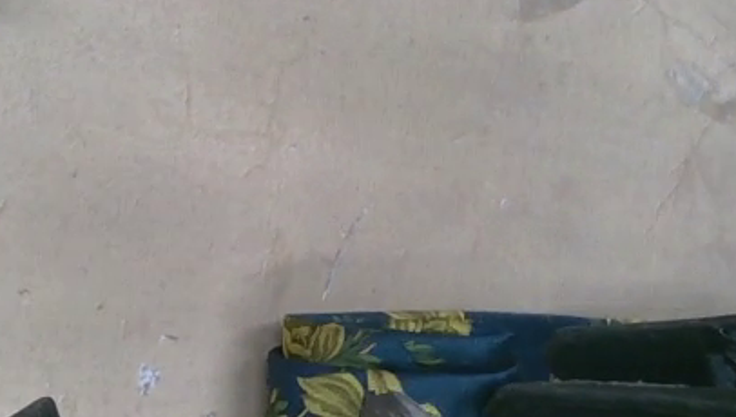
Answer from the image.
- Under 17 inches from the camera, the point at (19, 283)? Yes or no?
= yes
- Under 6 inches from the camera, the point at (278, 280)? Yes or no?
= no
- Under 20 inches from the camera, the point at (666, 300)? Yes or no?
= yes
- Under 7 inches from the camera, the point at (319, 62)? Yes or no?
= no
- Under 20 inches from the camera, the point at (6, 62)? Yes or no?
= yes
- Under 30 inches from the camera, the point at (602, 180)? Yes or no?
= yes
